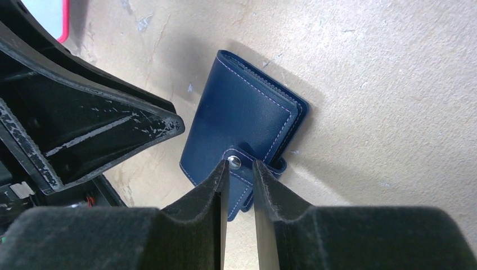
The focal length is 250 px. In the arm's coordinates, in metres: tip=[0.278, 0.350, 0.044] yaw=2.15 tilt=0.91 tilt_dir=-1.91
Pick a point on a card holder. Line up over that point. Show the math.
Card holder: pixel (251, 113)
Where the gripper would land: (250, 159)
Offset right in the picture ≈ -0.002 m
Offset up in the picture ≈ 0.030 m
Picture right, in the arm's axes = (cos(yaw), sin(yaw)) = (cos(2.15), sin(2.15)) = (-0.547, 0.837)
Picture up, in the arm's axes = (-sin(yaw), cos(yaw)) = (-0.837, -0.547)
Move = offset right * picture right + offset up * picture up = -0.002 * (-0.547, 0.837) + 0.030 * (-0.837, -0.547) = (-0.024, -0.018) m
New position = tip + move = (0.278, 0.350) + (-0.024, -0.018) = (0.254, 0.332) m
Length of the move = sqrt((-0.024)^2 + (-0.018)^2) = 0.030 m
Already lined up (within 0.02 m)? 0.030 >= 0.02, so no
